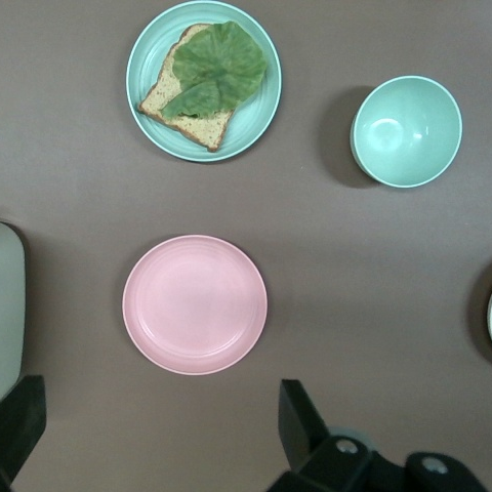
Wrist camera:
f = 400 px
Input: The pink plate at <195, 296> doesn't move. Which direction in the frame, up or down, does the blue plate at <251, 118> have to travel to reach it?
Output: Down
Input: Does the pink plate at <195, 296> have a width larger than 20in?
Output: No
